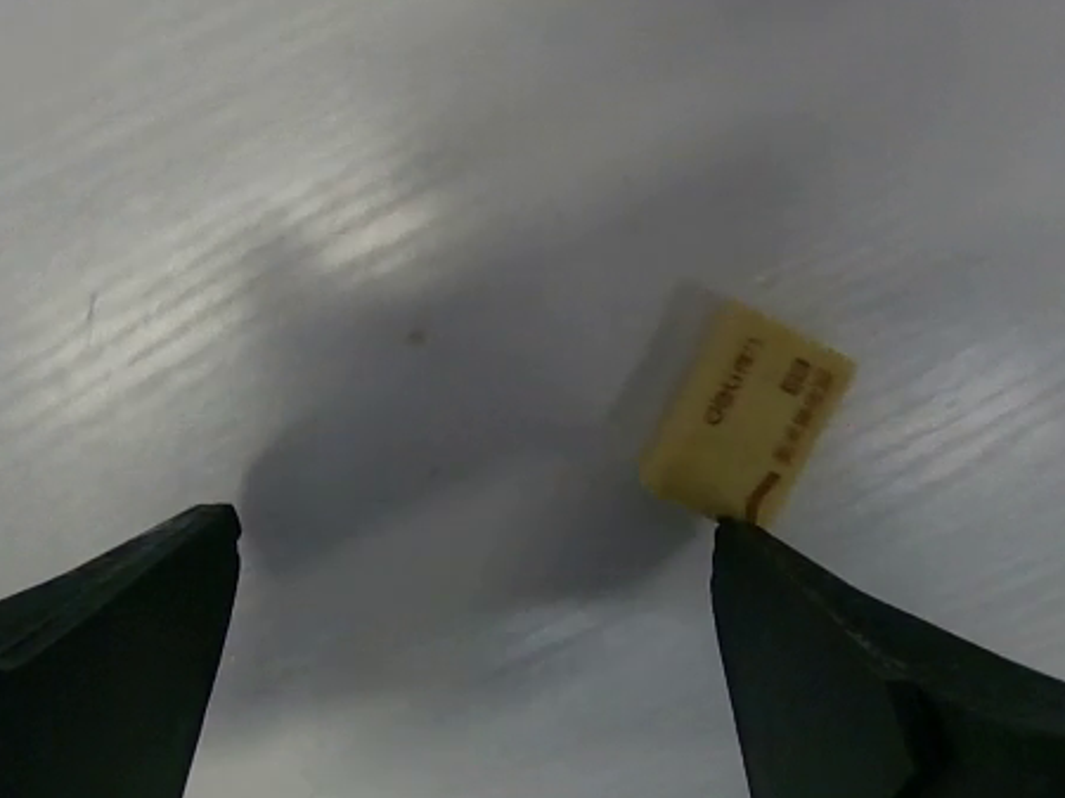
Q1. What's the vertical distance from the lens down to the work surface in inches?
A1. 5.9 in

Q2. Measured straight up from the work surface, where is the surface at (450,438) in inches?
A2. 0.0 in

